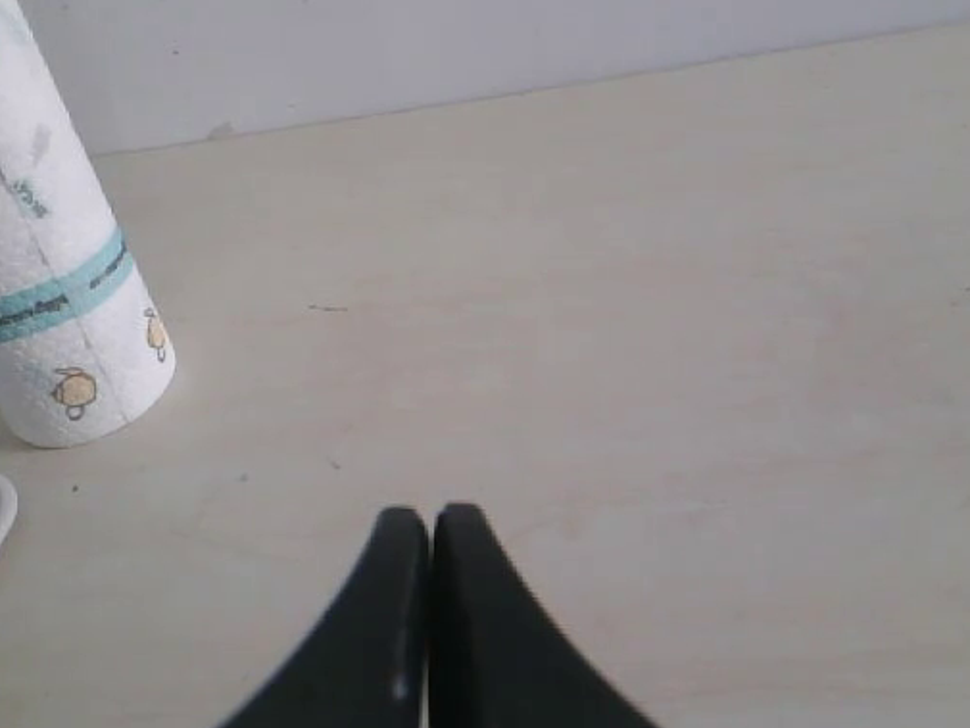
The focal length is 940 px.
end effector to the roll axial = 26.3 cm
the roll offset from gripper (L/R) = left by 16.6 cm
